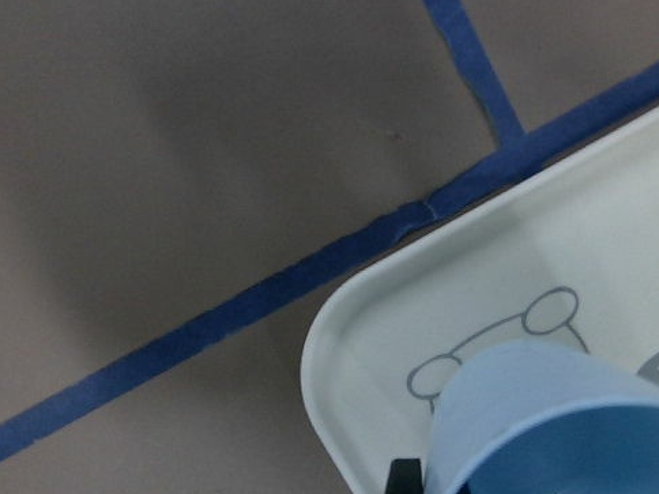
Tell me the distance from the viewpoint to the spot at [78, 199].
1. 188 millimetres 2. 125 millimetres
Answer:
1. 188 millimetres
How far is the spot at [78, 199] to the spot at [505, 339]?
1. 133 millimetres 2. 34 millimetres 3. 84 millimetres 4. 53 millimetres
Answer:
1. 133 millimetres
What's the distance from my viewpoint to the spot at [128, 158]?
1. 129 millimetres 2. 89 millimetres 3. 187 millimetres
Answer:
3. 187 millimetres
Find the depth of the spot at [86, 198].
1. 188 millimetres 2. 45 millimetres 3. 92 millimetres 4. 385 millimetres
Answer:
1. 188 millimetres
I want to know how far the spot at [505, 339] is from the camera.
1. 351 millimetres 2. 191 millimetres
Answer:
2. 191 millimetres
